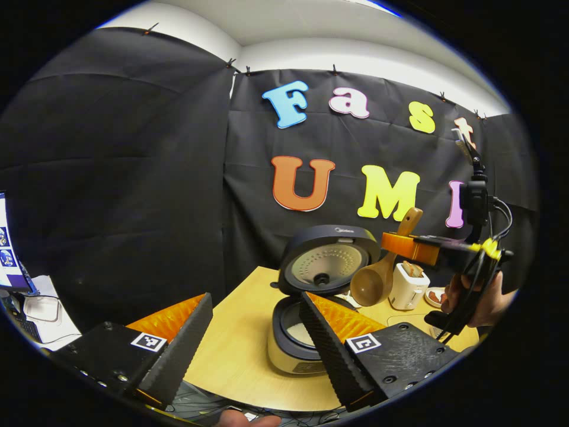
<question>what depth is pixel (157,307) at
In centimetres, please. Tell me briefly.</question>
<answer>It's roughly 63.6 cm from the lens.</answer>
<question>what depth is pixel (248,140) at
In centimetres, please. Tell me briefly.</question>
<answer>It's roughly 89.0 cm from the lens.</answer>
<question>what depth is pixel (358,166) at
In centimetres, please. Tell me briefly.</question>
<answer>It's roughly 85.7 cm from the lens.</answer>
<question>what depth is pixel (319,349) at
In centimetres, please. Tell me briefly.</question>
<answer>It's roughly 8.9 cm from the lens.</answer>
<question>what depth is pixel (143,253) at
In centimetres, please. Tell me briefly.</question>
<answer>It's roughly 58.6 cm from the lens.</answer>
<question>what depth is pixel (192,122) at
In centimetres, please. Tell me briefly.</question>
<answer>It's roughly 68.1 cm from the lens.</answer>
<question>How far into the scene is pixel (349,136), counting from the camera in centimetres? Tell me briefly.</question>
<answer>Estimated at 84.2 cm.</answer>
